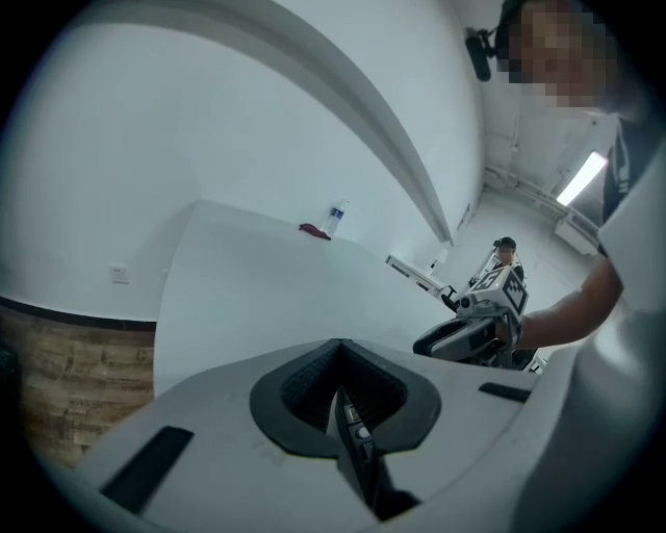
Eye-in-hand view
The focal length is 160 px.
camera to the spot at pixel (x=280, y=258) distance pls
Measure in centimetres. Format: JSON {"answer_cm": 35.4}
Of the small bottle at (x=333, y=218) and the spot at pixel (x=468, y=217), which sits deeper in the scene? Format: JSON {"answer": "spot at pixel (x=468, y=217)"}
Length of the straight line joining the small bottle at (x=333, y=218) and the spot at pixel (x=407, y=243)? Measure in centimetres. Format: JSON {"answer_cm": 99.2}
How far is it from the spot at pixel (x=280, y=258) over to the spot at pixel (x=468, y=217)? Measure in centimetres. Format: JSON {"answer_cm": 336.9}
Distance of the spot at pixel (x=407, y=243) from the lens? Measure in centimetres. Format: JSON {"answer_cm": 143.2}
